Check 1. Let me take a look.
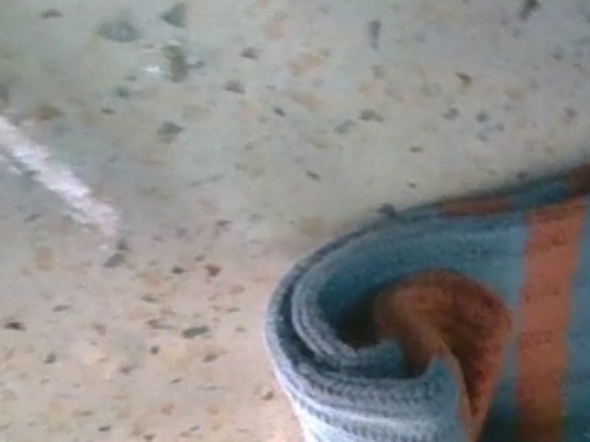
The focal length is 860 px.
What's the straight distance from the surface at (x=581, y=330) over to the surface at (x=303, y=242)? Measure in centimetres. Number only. 5.5
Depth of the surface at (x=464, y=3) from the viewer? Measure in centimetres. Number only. 10.7
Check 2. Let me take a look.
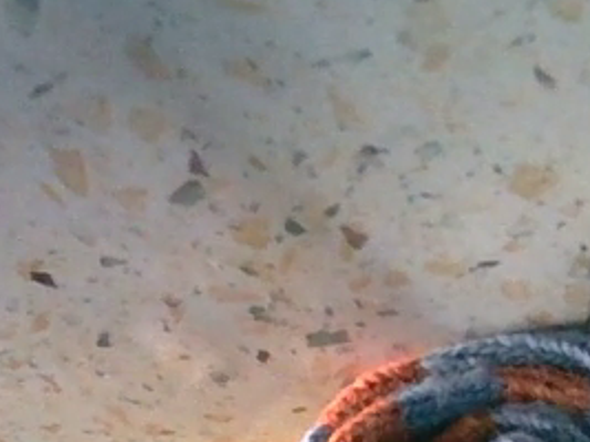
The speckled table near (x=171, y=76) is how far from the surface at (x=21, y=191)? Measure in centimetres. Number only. 1.7
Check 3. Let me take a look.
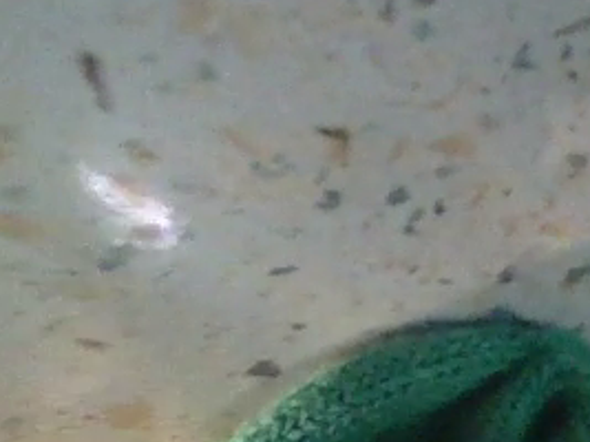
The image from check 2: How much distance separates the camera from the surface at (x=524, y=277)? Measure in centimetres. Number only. 7.3
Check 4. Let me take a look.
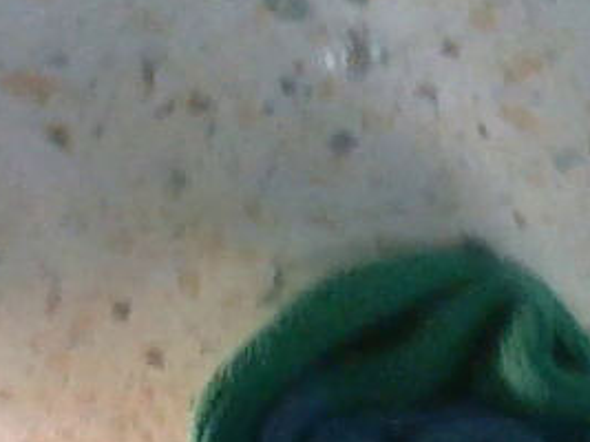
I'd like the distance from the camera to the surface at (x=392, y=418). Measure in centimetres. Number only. 9.4
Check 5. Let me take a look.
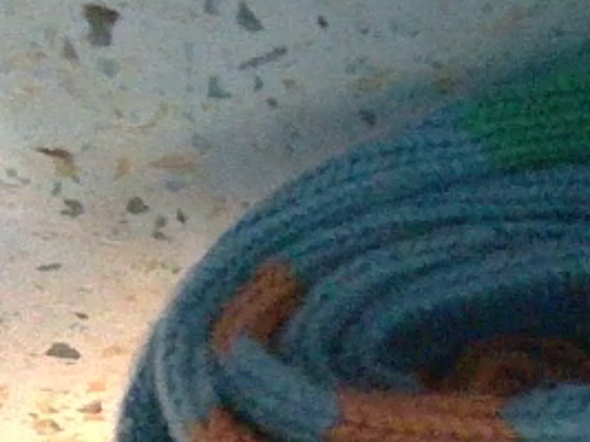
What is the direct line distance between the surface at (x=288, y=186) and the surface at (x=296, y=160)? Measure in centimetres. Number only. 0.5
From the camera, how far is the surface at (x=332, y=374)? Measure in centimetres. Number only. 6.4
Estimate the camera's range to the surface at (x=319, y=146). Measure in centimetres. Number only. 7.5
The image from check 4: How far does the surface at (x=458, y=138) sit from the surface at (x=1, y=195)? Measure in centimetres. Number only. 4.6
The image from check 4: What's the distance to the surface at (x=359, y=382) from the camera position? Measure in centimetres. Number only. 9.4
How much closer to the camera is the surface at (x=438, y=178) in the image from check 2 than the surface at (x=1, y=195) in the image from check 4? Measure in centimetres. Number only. 2.4
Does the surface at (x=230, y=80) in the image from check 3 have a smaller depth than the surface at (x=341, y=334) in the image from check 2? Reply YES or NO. YES
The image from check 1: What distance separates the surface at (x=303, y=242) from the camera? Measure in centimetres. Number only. 12.9
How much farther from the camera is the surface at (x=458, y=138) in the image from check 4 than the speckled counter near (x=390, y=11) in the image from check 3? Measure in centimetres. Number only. 3.0
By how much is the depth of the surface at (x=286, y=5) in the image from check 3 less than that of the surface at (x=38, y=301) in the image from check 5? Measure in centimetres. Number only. 3.1
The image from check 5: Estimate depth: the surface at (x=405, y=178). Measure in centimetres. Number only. 7.0
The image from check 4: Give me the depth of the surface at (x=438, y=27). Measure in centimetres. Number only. 7.7
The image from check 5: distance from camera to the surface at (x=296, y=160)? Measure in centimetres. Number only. 7.6
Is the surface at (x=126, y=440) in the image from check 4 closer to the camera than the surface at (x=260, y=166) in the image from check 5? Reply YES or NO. NO
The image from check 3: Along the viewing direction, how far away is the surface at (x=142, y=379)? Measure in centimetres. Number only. 7.0
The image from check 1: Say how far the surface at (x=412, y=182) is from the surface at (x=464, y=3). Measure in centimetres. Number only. 2.9
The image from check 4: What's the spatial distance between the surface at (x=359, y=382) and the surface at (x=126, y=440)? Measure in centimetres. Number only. 3.8
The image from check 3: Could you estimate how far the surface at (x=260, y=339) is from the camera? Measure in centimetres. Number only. 7.1
